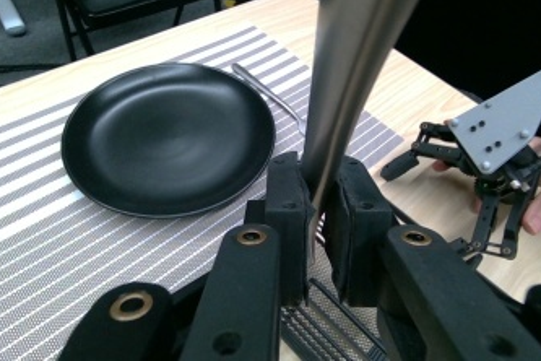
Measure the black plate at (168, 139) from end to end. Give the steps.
Physical span: about 20.7 cm
Edges: (62, 139), (273, 139)
Apparent span = 273 - 62 = 211 px
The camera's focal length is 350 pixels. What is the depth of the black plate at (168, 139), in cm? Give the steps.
Distance from the camera = focal length * physical span / apparent span = 350 * 20.7 / 211 = 34.3 cm
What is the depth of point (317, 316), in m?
0.294
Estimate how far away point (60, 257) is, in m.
0.299
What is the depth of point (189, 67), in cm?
42.0
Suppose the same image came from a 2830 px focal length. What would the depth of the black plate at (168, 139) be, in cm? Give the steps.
Distance from the camera = focal length * physical span / apparent span = 2830 * 20.7 / 211 = 277.6 cm
